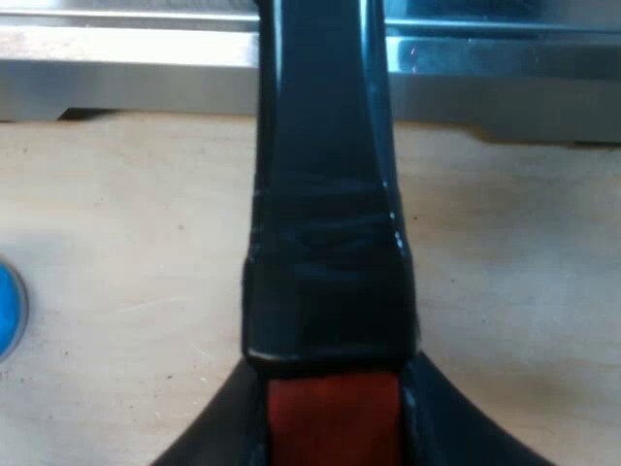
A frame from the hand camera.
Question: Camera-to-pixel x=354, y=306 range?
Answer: Estimated at 3.7in.

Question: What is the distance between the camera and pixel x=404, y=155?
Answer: Pixel x=404, y=155 sits about 9.8in away.

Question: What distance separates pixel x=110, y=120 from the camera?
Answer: Estimated at 10.0in.

